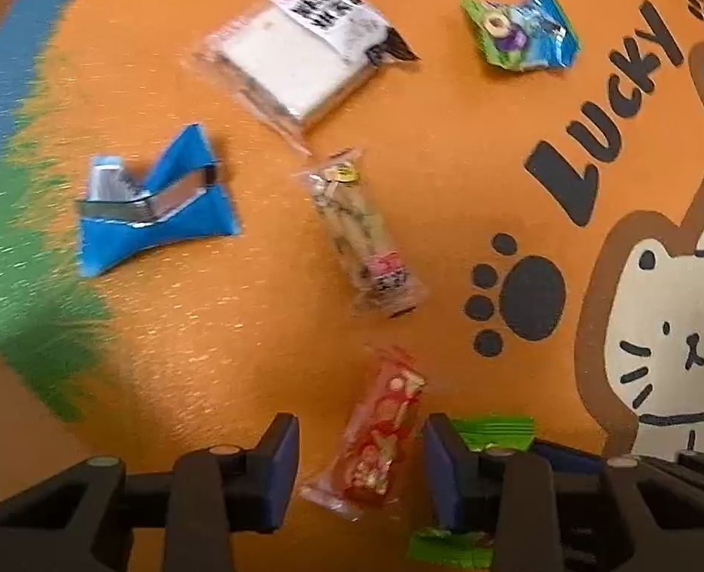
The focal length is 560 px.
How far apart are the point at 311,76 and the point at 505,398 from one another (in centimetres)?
14.8

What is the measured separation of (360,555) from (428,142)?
0.17m

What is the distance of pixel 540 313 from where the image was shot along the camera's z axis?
8.87 inches

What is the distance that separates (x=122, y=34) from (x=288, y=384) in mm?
168

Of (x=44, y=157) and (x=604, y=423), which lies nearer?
(x=44, y=157)

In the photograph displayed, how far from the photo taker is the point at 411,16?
0.799ft

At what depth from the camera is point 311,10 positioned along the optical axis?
0.655ft

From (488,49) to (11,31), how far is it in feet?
0.72

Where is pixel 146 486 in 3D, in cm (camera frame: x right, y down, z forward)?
(-3.8, 3.6, 9.3)

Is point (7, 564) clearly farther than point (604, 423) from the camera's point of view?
No

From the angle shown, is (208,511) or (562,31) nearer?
(208,511)

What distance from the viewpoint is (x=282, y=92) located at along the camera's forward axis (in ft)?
0.67

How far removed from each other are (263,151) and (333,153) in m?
0.03

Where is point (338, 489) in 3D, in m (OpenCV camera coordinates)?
(-0.005, 0.071, 0.185)

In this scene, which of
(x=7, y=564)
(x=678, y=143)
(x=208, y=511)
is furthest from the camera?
(x=678, y=143)

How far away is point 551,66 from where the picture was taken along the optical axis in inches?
9.46

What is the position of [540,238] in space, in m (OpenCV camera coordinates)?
(0.081, -0.021, 0.232)

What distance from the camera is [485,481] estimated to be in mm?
102

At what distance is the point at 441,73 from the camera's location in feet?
0.79

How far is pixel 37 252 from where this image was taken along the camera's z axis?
19.3cm

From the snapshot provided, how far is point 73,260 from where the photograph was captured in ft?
0.64

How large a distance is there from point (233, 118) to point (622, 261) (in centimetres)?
18.4

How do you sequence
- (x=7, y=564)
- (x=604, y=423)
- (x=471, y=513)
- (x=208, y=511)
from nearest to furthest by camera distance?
(x=7, y=564), (x=208, y=511), (x=471, y=513), (x=604, y=423)
